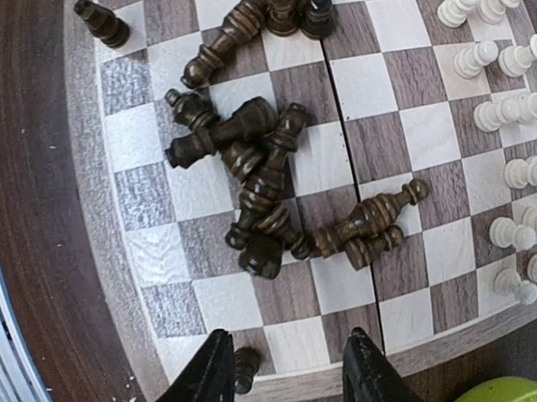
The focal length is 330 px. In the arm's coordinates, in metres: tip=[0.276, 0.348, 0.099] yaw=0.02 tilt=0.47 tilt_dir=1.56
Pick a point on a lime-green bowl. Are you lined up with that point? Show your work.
Lime-green bowl: at (508, 388)
Going straight down, the gripper lands at: (286, 287)
Offset right in the picture ≈ 0.138 m
Offset up in the picture ≈ -0.084 m
Picture right, in the arm's axes = (cos(yaw), sin(yaw)) = (cos(0.02), sin(0.02)) = (1.000, 0.020)
Picture up, in the arm's axes = (-sin(yaw), cos(yaw)) = (-0.020, 1.000)
Move = offset right · picture right + offset up · picture up = 0.138 · (1.000, 0.020) + (-0.084) · (-0.020, 1.000) = (0.140, -0.081) m
Target = tip + move = (0.276, 0.348) + (0.140, -0.081) = (0.416, 0.267) m
Distance to move = √(0.140² + (-0.081)²) = 0.162 m
Lined up (within 0.02 m)? 0.162 ≥ 0.02, so no
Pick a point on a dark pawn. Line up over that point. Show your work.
Dark pawn: at (106, 26)
Going straight down, the gripper lands at: (286, 287)
Offset right in the picture ≈ -0.084 m
Offset up in the picture ≈ 0.128 m
Picture right, in the arm's axes = (cos(yaw), sin(yaw)) = (cos(0.02), sin(0.02)) = (1.000, 0.020)
Picture up, in the arm's axes = (-sin(yaw), cos(yaw)) = (-0.020, 1.000)
Move = offset right · picture right + offset up · picture up = -0.084 · (1.000, 0.020) + 0.128 · (-0.020, 1.000) = (-0.087, 0.126) m
Target = tip + move = (0.276, 0.348) + (-0.087, 0.126) = (0.189, 0.474) m
Distance to move = √((-0.087)² + 0.126²) = 0.153 m
Lined up to begin with (within 0.02 m)? 0.153 ≥ 0.02, so no
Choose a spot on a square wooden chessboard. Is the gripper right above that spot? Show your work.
Square wooden chessboard: at (389, 102)
Going straight down, the gripper lands at: (286, 287)
Offset right in the picture ≈ 0.052 m
Offset up in the picture ≈ 0.089 m
Picture right, in the arm's axes = (cos(yaw), sin(yaw)) = (cos(0.02), sin(0.02)) = (1.000, 0.020)
Picture up, in the arm's axes = (-sin(yaw), cos(yaw)) = (-0.020, 1.000)
Move = offset right · picture right + offset up · picture up = 0.052 · (1.000, 0.020) + 0.089 · (-0.020, 1.000) = (0.050, 0.090) m
Target = tip + move = (0.276, 0.348) + (0.050, 0.090) = (0.326, 0.438) m
Distance to move = √(0.050² + 0.090²) = 0.103 m
Lined up (within 0.02 m)? 0.103 ≥ 0.02, so no
